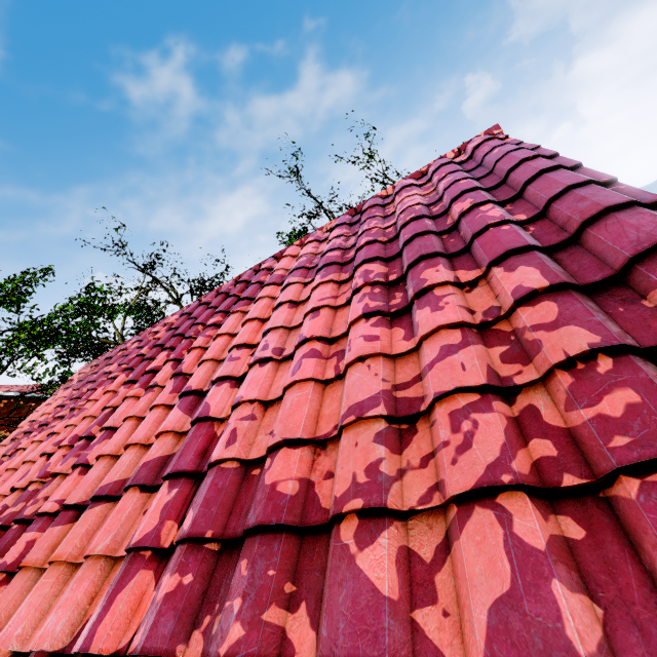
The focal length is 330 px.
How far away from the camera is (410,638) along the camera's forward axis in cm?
110

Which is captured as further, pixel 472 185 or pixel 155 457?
pixel 472 185

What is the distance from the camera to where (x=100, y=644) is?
1701 mm

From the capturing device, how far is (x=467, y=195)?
3.18 meters

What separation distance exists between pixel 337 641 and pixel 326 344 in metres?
1.88

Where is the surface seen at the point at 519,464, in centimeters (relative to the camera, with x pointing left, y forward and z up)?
(-73, 126, -52)

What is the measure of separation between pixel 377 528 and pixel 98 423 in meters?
4.45

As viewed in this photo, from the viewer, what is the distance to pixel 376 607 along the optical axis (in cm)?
116

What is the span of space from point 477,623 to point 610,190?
2.55 meters

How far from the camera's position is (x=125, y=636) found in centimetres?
174

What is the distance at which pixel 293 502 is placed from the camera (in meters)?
1.72

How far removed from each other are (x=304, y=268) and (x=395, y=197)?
5.54 feet

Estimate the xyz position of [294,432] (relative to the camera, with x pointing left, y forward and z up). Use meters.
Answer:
(0.22, 2.06, -0.65)

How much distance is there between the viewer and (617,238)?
178cm

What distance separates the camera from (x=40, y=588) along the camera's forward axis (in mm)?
2348

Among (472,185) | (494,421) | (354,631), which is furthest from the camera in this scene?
(472,185)

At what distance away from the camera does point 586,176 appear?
98.3 inches

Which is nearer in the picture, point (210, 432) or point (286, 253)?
point (210, 432)

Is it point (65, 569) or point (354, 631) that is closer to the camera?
point (354, 631)

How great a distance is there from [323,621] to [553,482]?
99cm

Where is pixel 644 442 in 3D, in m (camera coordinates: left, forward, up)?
(-1.03, 1.07, -0.37)

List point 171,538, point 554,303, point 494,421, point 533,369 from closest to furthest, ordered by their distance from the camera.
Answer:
point 494,421 < point 533,369 < point 554,303 < point 171,538

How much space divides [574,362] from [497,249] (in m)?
1.09
